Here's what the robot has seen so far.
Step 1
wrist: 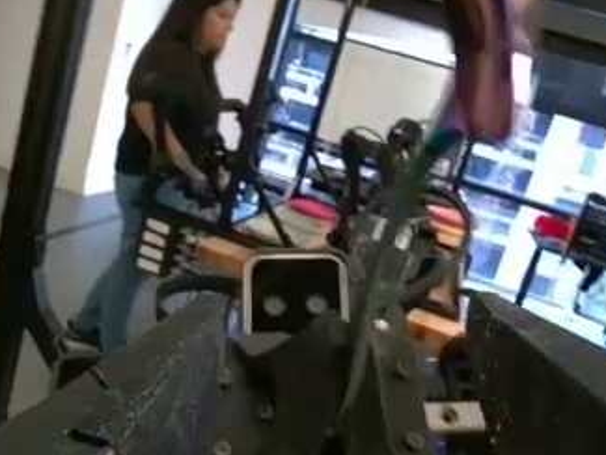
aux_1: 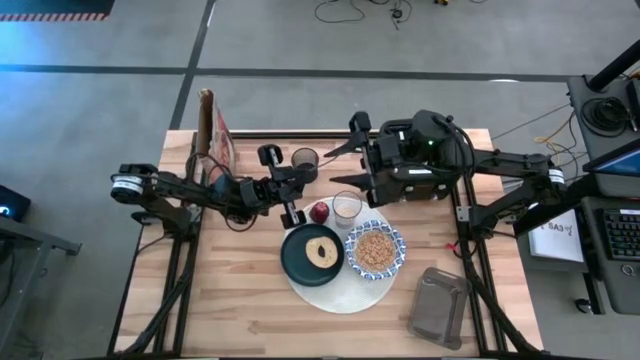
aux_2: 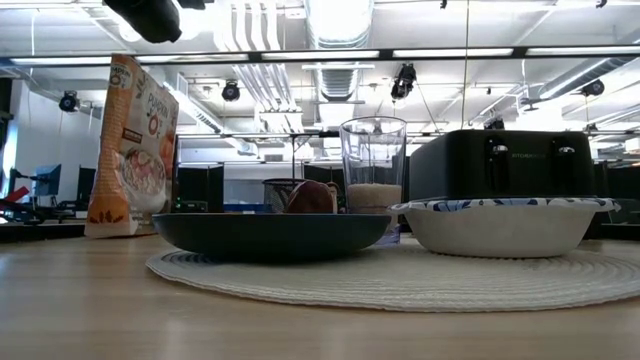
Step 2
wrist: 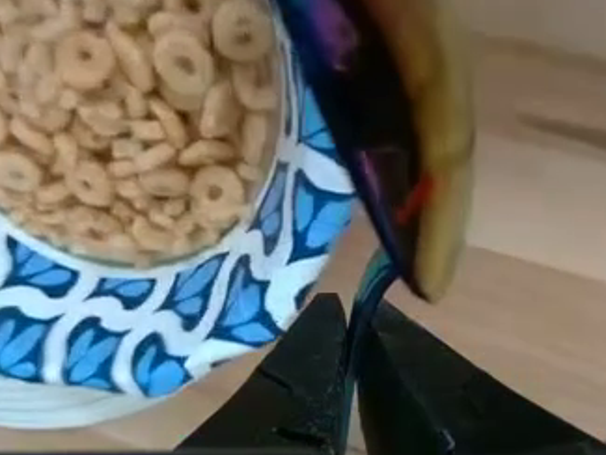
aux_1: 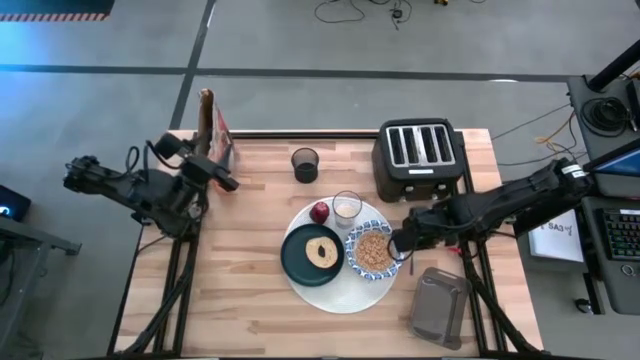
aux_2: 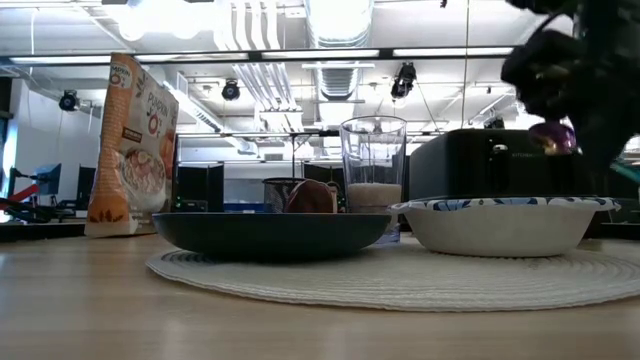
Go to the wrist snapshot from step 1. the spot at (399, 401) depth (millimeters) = 185
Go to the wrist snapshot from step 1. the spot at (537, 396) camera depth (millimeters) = 85
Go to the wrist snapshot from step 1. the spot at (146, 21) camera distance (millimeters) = 4169
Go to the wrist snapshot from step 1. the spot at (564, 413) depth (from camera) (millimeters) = 79
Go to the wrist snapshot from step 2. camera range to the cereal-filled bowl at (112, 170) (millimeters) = 188
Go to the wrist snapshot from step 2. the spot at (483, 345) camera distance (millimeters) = 207
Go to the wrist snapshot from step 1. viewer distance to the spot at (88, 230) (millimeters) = 3855
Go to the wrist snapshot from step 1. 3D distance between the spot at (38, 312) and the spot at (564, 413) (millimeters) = 652
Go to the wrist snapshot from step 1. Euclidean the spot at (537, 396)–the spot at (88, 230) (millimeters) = 4016
